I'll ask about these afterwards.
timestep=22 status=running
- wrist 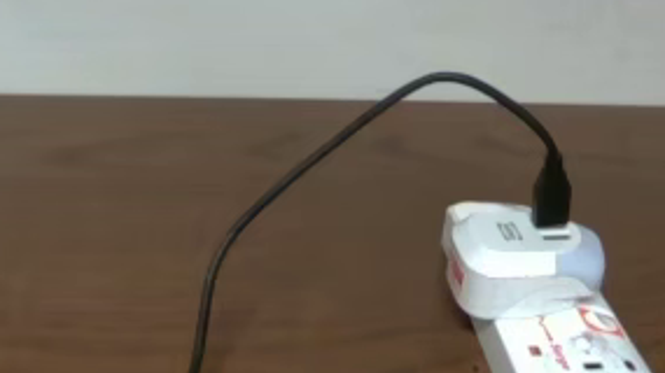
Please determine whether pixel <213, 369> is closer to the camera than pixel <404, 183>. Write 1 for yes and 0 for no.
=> 1
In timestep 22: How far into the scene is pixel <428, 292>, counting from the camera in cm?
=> roughly 39.9 cm
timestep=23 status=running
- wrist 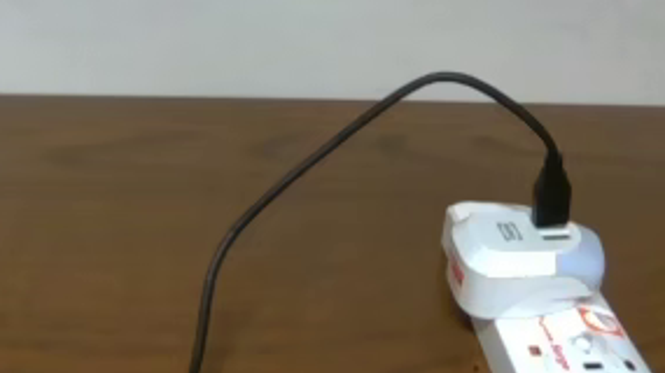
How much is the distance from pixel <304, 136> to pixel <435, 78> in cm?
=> roughly 12.3 cm
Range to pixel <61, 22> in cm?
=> roughly 57.7 cm
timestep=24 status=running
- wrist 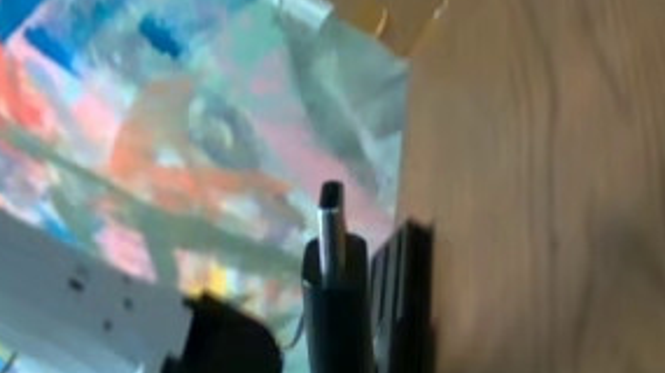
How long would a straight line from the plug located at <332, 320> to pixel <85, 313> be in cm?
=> roughly 34.3 cm
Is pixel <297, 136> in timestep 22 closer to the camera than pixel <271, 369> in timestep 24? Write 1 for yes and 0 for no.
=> 0
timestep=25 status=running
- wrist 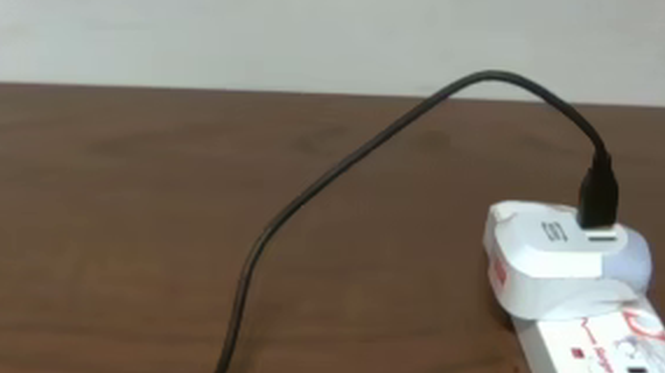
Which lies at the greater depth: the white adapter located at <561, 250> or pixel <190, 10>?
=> pixel <190, 10>
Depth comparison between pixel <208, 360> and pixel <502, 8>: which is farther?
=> pixel <502, 8>
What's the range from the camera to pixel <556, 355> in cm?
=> roughly 32.2 cm
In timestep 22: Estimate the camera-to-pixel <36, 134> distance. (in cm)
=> roughly 54.0 cm
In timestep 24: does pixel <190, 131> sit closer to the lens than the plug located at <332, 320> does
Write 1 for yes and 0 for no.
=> 0
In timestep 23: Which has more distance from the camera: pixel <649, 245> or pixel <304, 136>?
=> pixel <304, 136>
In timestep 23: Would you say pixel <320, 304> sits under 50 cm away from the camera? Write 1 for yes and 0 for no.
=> 1
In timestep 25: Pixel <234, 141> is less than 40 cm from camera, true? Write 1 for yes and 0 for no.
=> 0
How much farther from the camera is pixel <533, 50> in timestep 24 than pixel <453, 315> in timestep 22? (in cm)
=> 20.3 cm
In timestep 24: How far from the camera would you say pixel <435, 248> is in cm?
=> roughly 58.8 cm
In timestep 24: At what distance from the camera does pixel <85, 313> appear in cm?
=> roughly 39.3 cm
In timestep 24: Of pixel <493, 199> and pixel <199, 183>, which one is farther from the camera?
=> pixel <199, 183>
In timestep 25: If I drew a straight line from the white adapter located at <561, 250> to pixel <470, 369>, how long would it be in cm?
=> roughly 6.9 cm
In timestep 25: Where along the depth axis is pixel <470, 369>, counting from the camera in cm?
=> roughly 34.7 cm
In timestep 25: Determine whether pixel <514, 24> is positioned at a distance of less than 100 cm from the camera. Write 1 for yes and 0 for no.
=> 1
